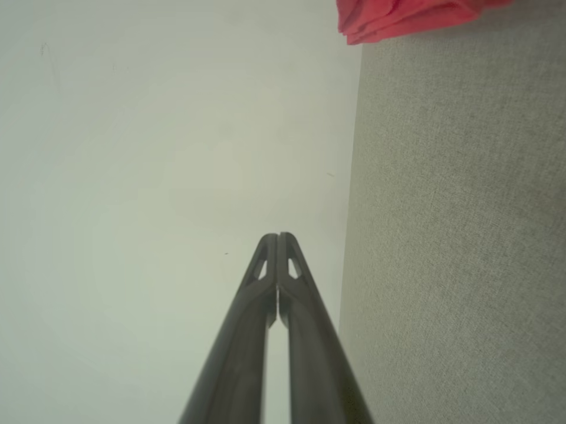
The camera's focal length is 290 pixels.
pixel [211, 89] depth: 41.8 centimetres
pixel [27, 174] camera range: 42.2 centimetres
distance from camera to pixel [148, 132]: 41.1 centimetres
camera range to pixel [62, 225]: 43.7 centimetres
